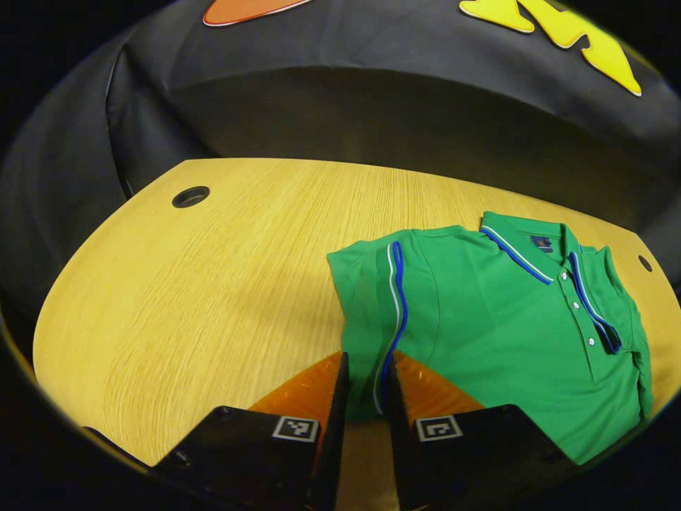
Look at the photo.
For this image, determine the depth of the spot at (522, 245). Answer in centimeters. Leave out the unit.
17.2
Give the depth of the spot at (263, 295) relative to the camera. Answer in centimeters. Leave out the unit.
16.1
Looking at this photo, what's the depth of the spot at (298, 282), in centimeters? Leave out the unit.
16.9
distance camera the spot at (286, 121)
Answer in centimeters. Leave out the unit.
22.0
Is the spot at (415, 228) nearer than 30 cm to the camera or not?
Yes
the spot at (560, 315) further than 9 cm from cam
Yes
